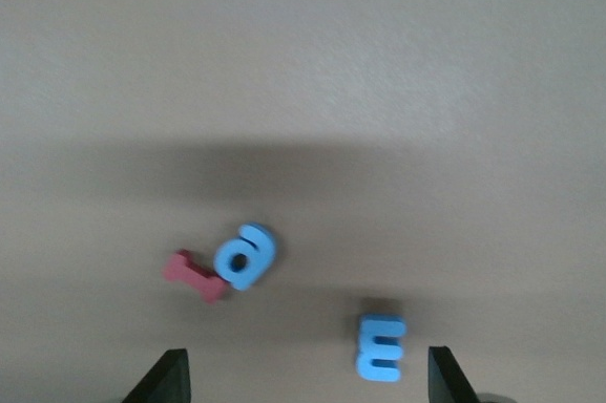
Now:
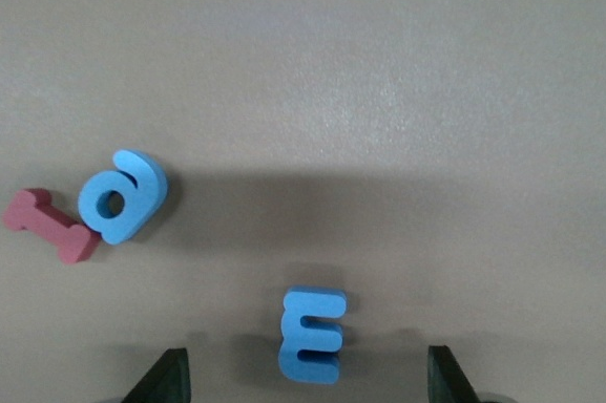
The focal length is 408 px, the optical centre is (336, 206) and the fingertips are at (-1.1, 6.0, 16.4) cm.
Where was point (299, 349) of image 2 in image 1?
[372, 358]
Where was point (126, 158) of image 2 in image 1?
[248, 230]
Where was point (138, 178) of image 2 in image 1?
[257, 244]
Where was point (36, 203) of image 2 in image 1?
[185, 262]
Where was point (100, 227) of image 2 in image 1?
[230, 278]
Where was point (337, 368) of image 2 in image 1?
[399, 370]
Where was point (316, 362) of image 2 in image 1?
[384, 367]
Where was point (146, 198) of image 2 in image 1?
[263, 257]
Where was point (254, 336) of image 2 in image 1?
[338, 349]
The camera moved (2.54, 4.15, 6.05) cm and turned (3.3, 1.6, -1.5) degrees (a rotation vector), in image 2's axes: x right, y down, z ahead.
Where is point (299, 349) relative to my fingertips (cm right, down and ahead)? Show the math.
Match in image 1: (372, 358)
Lens distortion: small
Without the rotation = (372, 358) rotated by (-3.3, -1.6, 1.5) degrees = (357, 386)
Disparity in x = 357 - 299 = 58 px
Pixels from centre = 357 - 336 = 21 px
Depth = (focal length · move right - pixels from centre · move ahead) / disparity = (408 · 2.54 - 21 · 6.05) / 58 = (1036.32 - 127.05) / 58 = 909.27 / 58 = 15.7 cm
Right of the camera = (x - centre x) · depth / focal length = (299 - 336) · 15.7 / 408 = -1.4 cm
Down from the camera = (y - centre y) · depth / focal length = (349 - 206) · 15.7 / 408 = 5.5 cm
From the fingertips = (right, down, depth) - fingertips = (-1.4, 5.5, 15.7) - (-1.1, 6.0, 16.4) = (-0.3, -0.5, -0.7) cm
Between the fingers? yes
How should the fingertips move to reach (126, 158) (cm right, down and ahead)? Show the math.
Match in image 1: (248, 230)
Lens distortion: small
Without the rotation = (248, 230) rotated by (-3.3, -1.6, 1.5) degrees = (235, 251)
Disparity in x = 235 - 126 = 109 px
Pixels from centre = 235 - 336 = -101 px
Depth = (focal length · move right - pixels from centre · move ahead) / disparity = (408 · 2.54 - (-101) · 6.05) / 109 = (1036.32 - (-611.05)) / 109 = 1647.37 / 109 = 15.1 cm
Right of the camera = (x - centre x) · depth / focal length = (126 - 336) · 15.1 / 408 = -7.8 cm
Down from the camera = (y - centre y) · depth / focal length = (158 - 206) · 15.1 / 408 = -1.8 cm
From the fingertips = (right, down, depth) - fingertips = (-7.8, -1.8, 15.1) - (-1.1, 6.0, 16.4) = (-6.7, -7.8, -1.3) cm
Between the fingers? no
